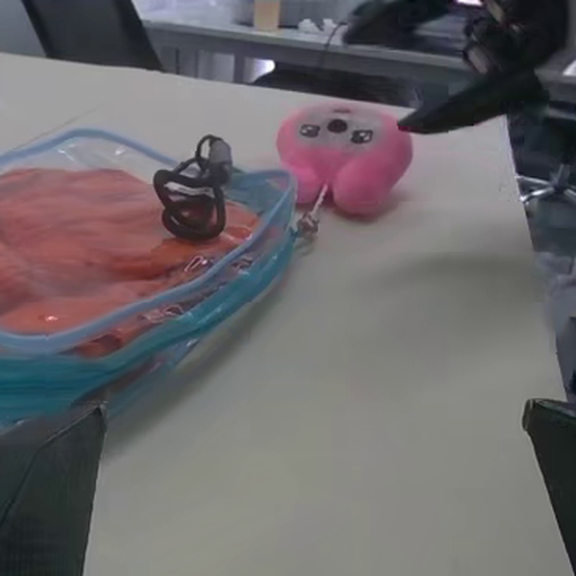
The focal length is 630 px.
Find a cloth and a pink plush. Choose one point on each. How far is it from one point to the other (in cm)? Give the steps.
Cloth: at (49, 251), depth: about 27.3 cm
Pink plush: at (350, 148), depth: about 42.9 cm
Offset across the image: about 18.9 cm
Depth offset = 42.9 - 27.3 = 15.6 cm
Distance = sqrt(offset across the image^2 + depth offset^2) = sqrt(18.9^2 + 15.6^2) = 24.5 cm
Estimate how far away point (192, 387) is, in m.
0.260
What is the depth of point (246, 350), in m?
0.287
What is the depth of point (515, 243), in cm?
45.4
